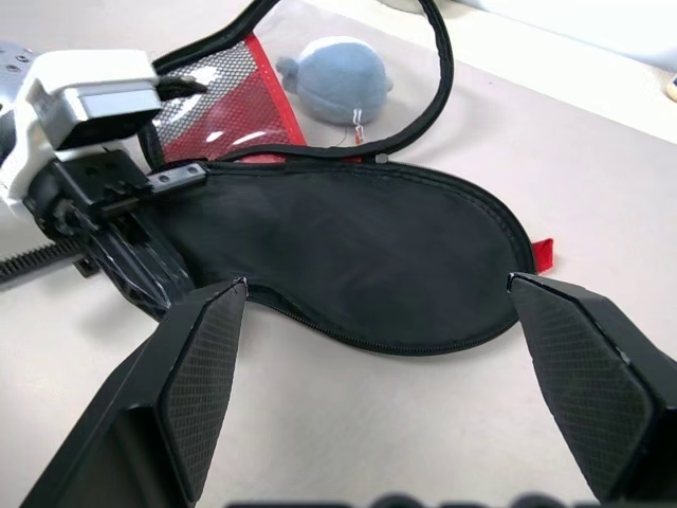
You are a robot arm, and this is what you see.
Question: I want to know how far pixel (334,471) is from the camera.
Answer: Approximately 20.5 cm

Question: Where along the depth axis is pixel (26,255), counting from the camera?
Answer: Approximately 19.8 cm

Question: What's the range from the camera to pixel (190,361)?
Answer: Approximately 7.0 cm

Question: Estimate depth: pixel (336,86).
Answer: Approximately 35.3 cm

